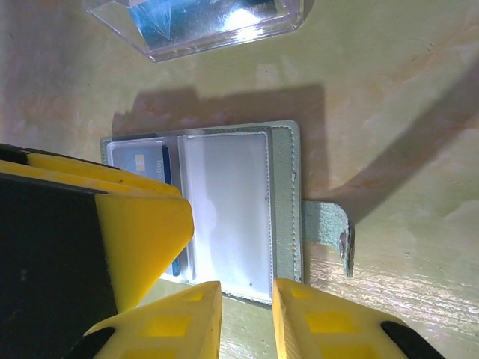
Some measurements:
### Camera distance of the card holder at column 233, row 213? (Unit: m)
0.166

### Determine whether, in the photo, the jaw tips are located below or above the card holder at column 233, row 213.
below

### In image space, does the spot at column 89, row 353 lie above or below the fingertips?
below

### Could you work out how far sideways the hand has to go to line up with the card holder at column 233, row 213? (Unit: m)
left by 0.007

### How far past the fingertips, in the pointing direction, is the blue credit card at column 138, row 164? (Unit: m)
0.112

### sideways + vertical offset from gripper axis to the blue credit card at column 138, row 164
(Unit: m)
left by 0.070, up by 0.000

